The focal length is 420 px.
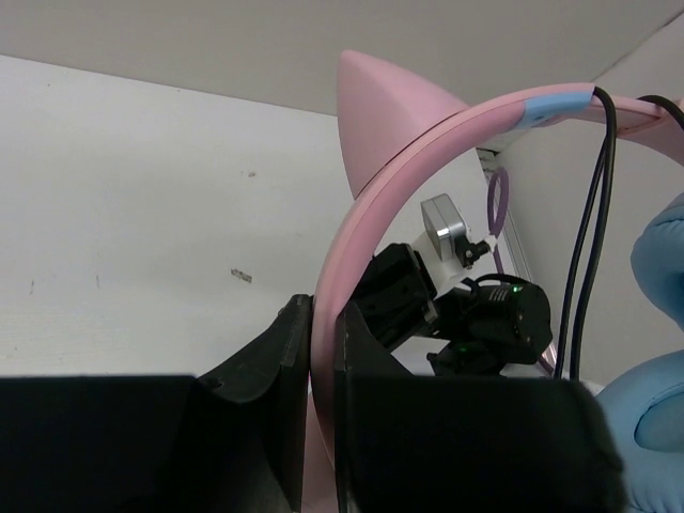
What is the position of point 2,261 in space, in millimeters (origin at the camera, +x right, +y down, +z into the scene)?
(-379, 1, 463)

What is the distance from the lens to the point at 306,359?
92mm

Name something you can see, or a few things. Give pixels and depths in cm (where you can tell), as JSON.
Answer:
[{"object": "cat-ear point", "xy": [374, 107], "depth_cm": 13.7}, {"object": "pink headband", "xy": [428, 140], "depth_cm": 12.6}, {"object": "thin black cord", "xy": [603, 214]}]

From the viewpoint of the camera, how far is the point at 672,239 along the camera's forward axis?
0.15 meters

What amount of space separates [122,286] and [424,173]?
1.589ft

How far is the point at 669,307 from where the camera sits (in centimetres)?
16.4

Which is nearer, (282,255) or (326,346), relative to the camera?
(326,346)

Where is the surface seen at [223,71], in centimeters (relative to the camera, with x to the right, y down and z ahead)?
(-18.0, -28.9, 63.6)

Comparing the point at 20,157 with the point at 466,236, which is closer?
the point at 466,236

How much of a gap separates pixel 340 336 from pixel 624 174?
0.84 meters

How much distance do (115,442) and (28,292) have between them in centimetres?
54.6

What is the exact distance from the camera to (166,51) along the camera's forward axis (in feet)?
1.92

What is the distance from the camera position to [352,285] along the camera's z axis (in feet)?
0.42

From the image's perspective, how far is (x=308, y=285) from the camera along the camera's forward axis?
623mm

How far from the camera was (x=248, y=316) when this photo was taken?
0.57 m

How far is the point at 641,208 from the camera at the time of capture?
728 mm

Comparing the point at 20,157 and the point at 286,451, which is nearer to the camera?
the point at 286,451

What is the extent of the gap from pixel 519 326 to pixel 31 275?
517 millimetres
